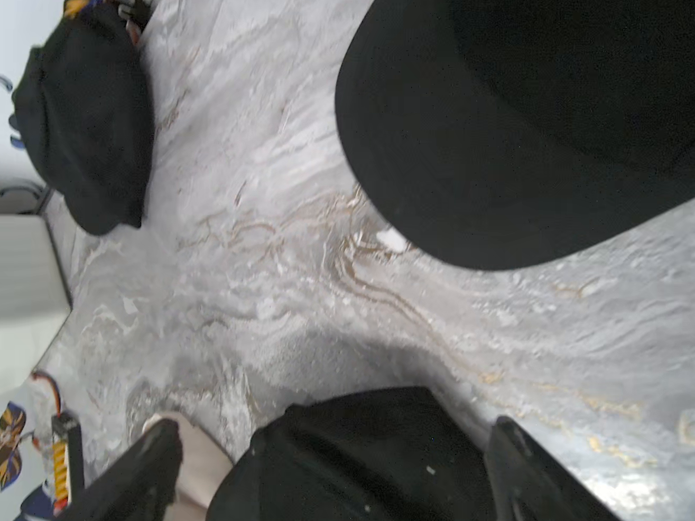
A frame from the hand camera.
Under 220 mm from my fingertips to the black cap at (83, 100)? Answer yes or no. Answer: No
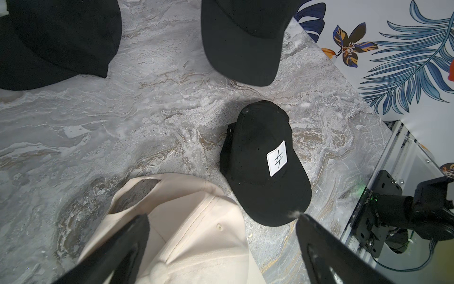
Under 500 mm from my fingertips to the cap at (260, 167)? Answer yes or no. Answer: Yes
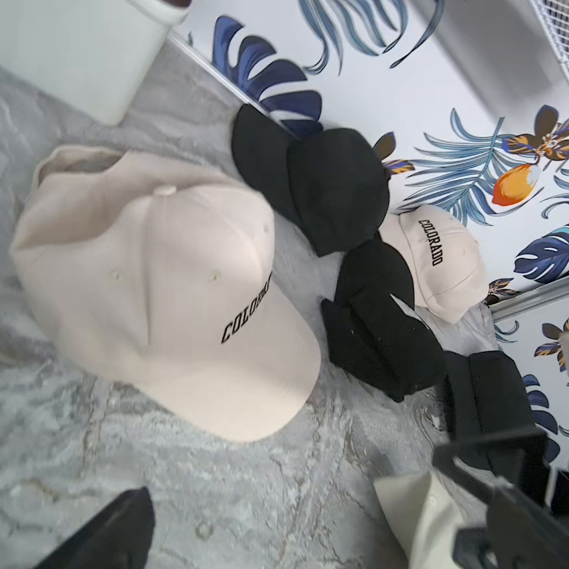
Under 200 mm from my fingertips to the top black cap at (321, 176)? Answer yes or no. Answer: No
